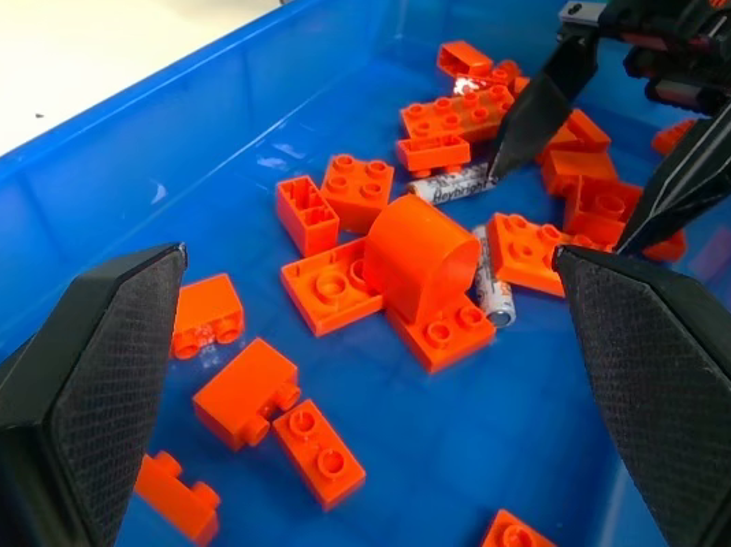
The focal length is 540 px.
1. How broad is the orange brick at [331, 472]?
0.016 m.
